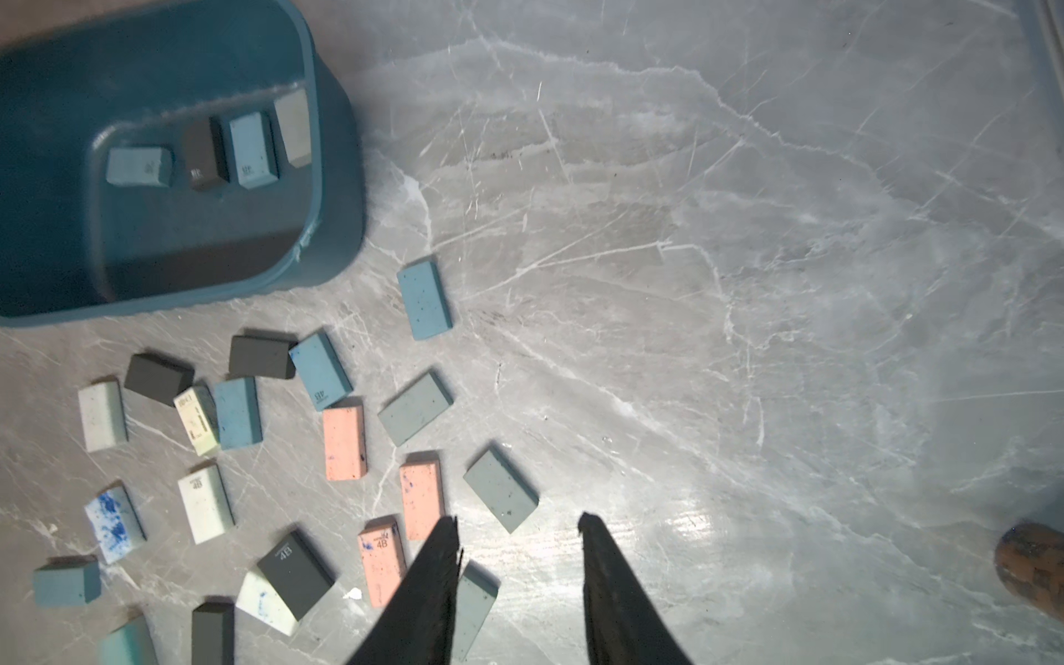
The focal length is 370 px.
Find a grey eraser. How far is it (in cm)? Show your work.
Pixel: (500, 489)
Edge pixels: (476, 456), (526, 517)
Apparent span = √((526 − 476)² + (517 − 456)²) = 79 px
Real span ≈ 4.7 cm
Distance = focal length × real span ÷ apparent span = 370 × 4.7 ÷ 79 = 22.0 cm
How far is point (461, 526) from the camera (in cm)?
24.6
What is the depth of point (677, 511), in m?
0.230
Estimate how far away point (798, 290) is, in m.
0.226
